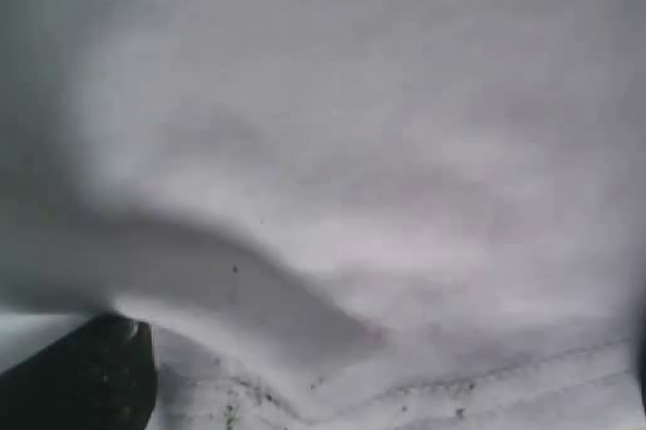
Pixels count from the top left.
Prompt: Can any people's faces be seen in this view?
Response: No, there are no faces in view.

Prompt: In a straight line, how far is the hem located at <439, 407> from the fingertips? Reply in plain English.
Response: Something like 1.8 centimetres.

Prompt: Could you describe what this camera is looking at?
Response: Pale, whitish fabric-like material fills most of the view, with a soft fold running across the left and middle. A seam-like line and scattered dark specks show along the lower part. A dark gripper finger is at the bottom left, and another dark edge just shows at the right.

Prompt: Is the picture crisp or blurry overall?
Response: Mostly soft and blurry

